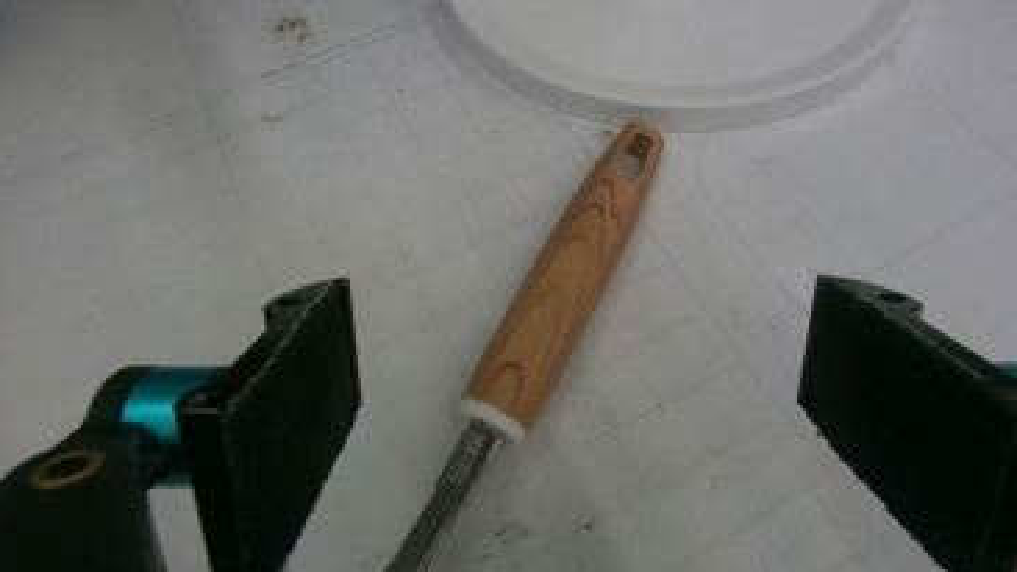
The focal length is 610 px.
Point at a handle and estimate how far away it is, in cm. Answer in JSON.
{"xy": [551, 309], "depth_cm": 17.1}
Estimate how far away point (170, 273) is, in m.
0.211
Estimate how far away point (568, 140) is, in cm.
22.6
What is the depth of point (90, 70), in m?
0.268
